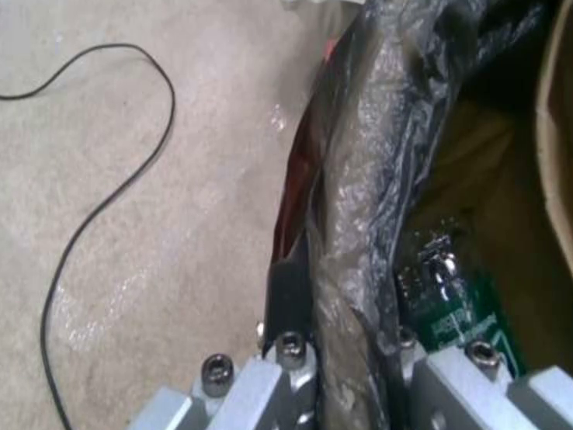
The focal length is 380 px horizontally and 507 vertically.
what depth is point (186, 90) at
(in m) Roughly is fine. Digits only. 0.83
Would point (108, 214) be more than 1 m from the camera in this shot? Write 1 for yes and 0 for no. 0
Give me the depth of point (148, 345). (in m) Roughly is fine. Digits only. 0.53
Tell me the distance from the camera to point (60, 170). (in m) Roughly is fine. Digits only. 0.73
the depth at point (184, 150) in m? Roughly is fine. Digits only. 0.73
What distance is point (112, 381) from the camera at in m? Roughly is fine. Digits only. 0.51
